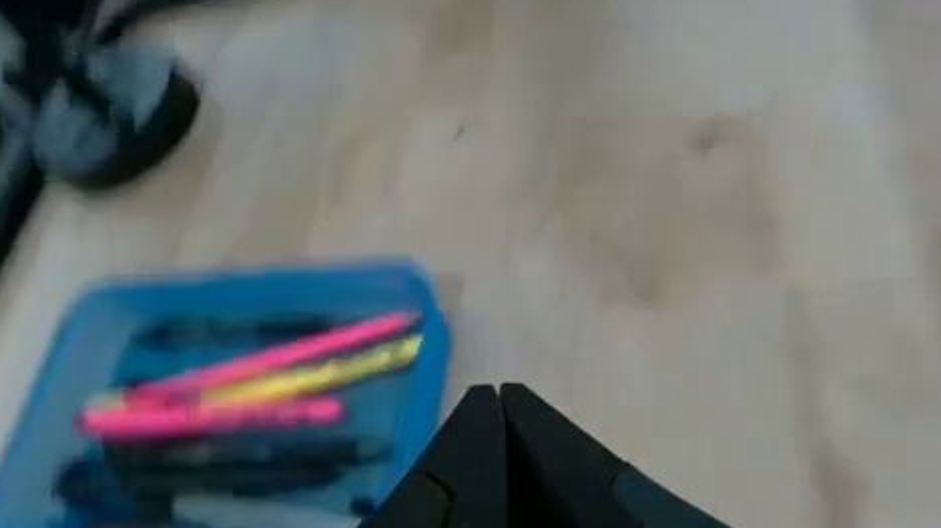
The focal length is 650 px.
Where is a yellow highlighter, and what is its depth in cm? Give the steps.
Location: (316, 378)
Edges: (208, 407), (419, 350)
Span in pixels = √((419 − 208)² + (407 − 350)²) = 219 px
Physical span ≈ 10.4 cm
Depth = focal length × physical span ÷ span in pixels = 650 × 10.4 ÷ 219 = 30.9 cm
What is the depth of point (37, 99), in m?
0.485
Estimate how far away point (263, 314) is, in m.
0.355
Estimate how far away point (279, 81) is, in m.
0.487
